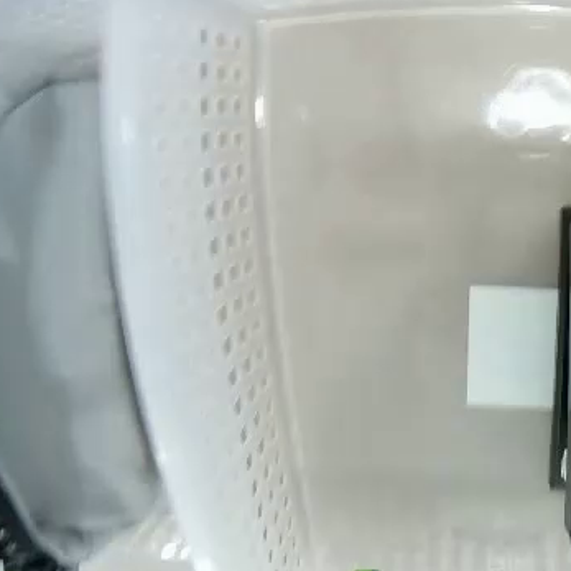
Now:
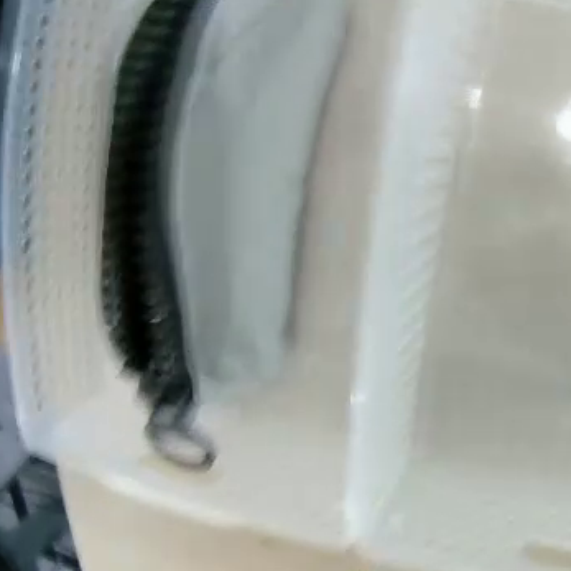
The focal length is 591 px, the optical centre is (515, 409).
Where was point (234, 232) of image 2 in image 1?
[45, 392]
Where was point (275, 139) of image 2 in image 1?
[68, 270]
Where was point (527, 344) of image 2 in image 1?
[404, 438]
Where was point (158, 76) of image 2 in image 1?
out of view
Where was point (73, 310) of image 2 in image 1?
out of view
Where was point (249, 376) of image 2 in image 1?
[119, 526]
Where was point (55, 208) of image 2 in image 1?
out of view
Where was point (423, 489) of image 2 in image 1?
out of view
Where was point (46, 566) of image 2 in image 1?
out of view
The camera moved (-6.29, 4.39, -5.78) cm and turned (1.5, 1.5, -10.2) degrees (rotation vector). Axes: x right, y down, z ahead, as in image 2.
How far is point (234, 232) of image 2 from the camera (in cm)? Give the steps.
Match in image 1: (45, 392)
Lens distortion: too large to triangulate
Estimated depth ≈ 23.8 cm
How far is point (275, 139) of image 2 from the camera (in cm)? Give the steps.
Match in image 1: (68, 270)
Lens distortion: too large to triangulate
Estimated depth ≈ 24.6 cm
